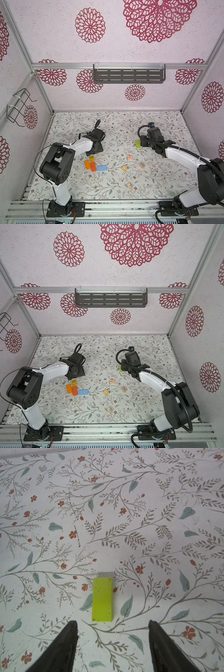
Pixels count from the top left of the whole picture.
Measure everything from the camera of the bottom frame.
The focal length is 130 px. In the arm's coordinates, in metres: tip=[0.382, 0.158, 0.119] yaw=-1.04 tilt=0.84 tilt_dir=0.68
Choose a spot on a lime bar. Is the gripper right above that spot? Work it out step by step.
Lime bar: pixel (102, 599)
Going straight down, the gripper lands at: (123, 617)
Error right in the image ≈ -0.028 m
Error up in the image ≈ 0.025 m
Image right, in the arm's axes = (cos(yaw), sin(yaw)) = (cos(-1.04), sin(-1.04)) = (0.506, -0.862)
Image up, in the arm's axes = (-sin(yaw), cos(yaw)) = (0.862, 0.506)
Move = error right × image right + error up × image up = -0.028 × (0.506, -0.862) + 0.025 × (0.862, 0.506) = (0.007, 0.037) m
Target = tip + move = (0.382, 0.158) + (0.007, 0.037) = (0.389, 0.195) m
Length of the move = √(0.007² + 0.037²) = 0.038 m
Lined up (within 0.02 m)? 0.038 ≥ 0.02, so no
